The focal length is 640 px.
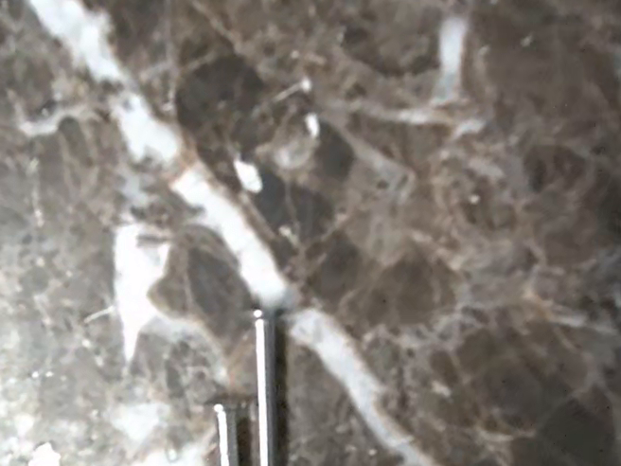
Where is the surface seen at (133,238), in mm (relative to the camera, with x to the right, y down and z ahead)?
(-28, 1, 98)

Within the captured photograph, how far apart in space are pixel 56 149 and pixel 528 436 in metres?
0.083

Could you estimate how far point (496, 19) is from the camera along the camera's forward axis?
102 mm

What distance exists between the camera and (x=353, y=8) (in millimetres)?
102

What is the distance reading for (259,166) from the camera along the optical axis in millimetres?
100

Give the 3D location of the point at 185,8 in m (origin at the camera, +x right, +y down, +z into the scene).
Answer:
(-0.020, -0.030, 0.102)

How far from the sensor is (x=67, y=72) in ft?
0.331

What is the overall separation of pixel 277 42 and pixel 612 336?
6.4 cm

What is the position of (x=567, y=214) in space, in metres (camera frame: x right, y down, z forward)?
(0.036, -0.001, 0.099)

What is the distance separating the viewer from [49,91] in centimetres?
10.1

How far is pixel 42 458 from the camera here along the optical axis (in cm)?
9.5

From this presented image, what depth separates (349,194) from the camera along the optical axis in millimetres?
99

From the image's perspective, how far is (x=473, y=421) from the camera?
0.096 metres

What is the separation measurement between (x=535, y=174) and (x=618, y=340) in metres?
0.026

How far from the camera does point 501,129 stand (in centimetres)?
10.0

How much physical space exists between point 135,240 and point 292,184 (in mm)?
25
